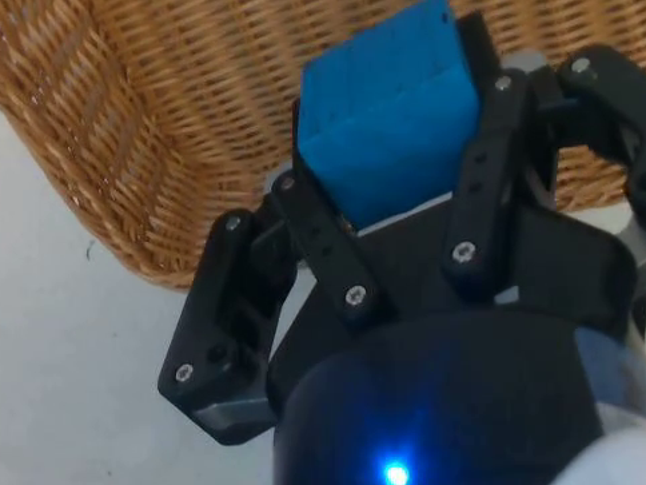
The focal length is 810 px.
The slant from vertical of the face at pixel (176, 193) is 29°.
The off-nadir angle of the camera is 41°.
